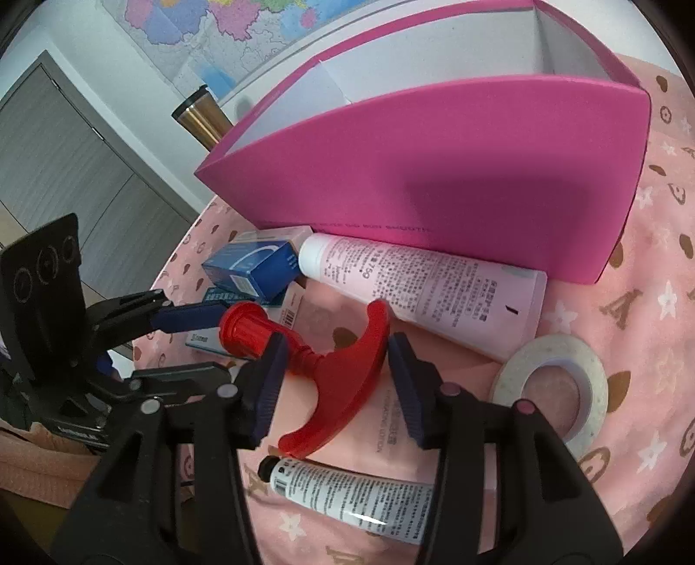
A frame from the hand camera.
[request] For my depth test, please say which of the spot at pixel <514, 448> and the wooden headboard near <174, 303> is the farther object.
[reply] Not in this picture.
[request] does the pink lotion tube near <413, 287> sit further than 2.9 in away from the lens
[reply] Yes.
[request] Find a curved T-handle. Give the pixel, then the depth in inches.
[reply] <348, 374>, 4.1 in
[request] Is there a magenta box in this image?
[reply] Yes.
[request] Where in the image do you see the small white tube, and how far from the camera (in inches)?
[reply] <348, 500>, 3.4 in
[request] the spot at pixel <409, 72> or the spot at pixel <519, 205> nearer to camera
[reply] The spot at pixel <519, 205>.
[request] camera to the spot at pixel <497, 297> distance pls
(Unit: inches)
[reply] 4.2 in.
